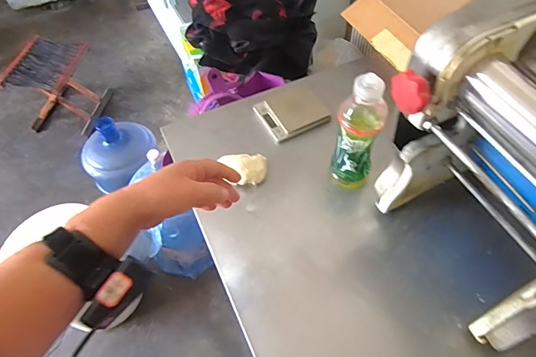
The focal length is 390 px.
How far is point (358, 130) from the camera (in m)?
0.583
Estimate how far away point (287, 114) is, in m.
0.769
